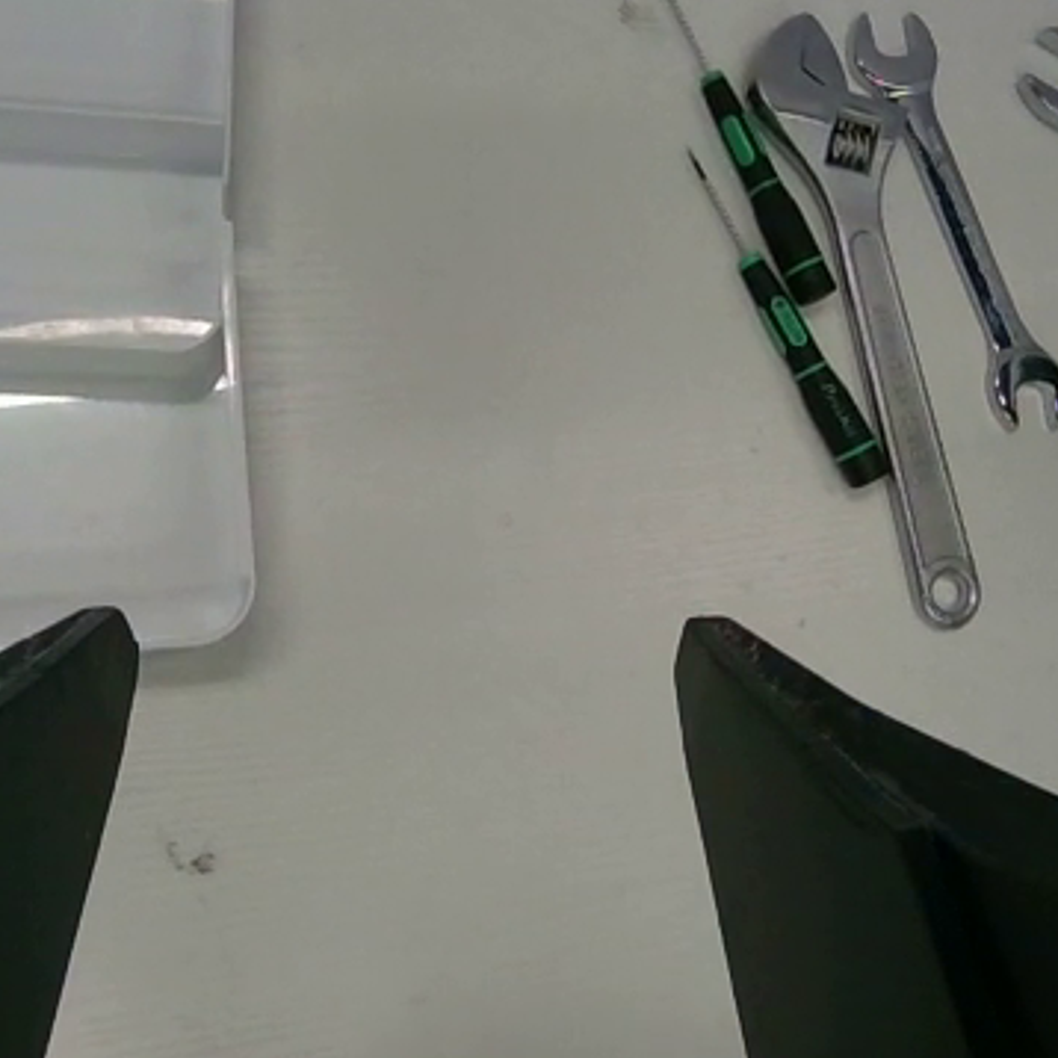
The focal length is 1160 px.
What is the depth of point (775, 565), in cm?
43.2
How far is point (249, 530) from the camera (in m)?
0.395
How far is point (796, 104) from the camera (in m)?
0.447
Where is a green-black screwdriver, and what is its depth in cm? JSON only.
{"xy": [775, 214], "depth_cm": 43.9}
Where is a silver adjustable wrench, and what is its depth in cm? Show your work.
Location: (843, 131)
Edge pixels: (799, 16), (977, 573)
Size in the image = sqrt((977 - 799)**2 + (573 - 16)**2) = 585 px
Real size ~ 22.9 cm
Distance = focal length * real size / size in the image = 1160 * 22.9 / 585 = 45.4 cm
